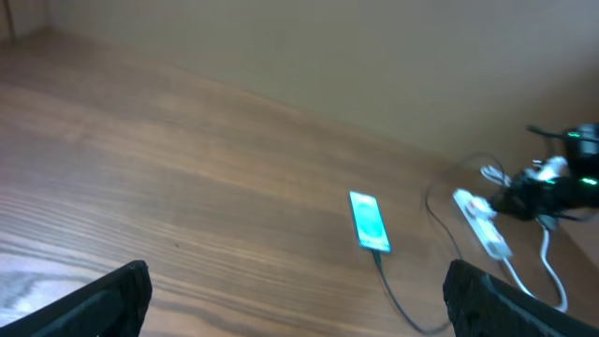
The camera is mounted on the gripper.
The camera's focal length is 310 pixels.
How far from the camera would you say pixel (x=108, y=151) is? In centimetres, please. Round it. 52 centimetres
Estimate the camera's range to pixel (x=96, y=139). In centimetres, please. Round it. 53 centimetres
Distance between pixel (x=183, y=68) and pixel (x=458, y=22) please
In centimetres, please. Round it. 72 centimetres
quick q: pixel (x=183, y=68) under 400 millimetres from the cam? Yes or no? no
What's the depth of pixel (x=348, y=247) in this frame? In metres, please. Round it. 0.56 metres
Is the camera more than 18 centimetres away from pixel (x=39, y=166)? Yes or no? yes
